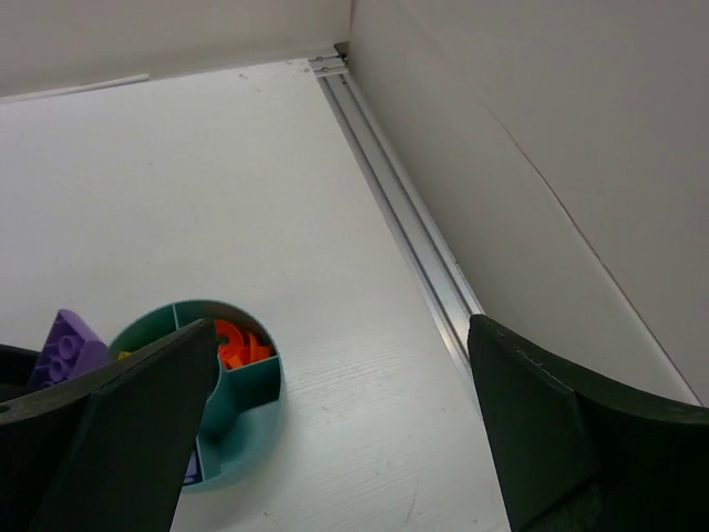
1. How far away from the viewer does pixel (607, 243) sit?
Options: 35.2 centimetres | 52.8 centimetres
35.2 centimetres
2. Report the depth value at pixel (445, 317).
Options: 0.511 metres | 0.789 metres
0.511 metres
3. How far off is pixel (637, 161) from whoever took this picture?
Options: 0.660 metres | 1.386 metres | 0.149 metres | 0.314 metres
0.314 metres
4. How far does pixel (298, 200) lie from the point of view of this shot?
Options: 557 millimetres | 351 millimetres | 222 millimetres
557 millimetres
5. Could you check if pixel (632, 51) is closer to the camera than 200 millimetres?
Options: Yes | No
No
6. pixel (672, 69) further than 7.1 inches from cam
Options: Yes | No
Yes
